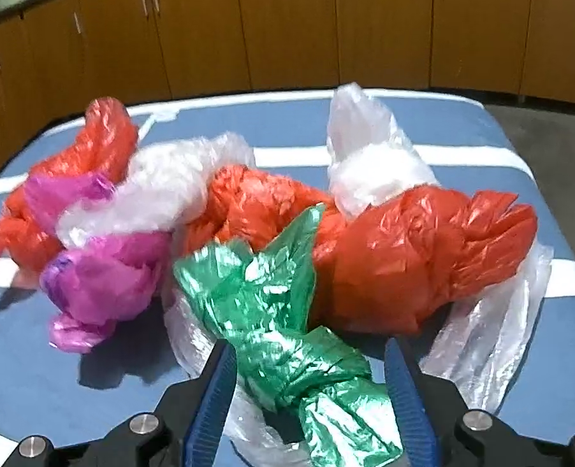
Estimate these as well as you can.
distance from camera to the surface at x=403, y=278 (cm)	14
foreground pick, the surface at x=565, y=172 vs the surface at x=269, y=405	surface at x=269, y=405
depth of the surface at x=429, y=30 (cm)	136
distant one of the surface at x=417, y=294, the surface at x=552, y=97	surface at x=552, y=97
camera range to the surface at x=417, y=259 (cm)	14
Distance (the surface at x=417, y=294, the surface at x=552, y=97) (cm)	184
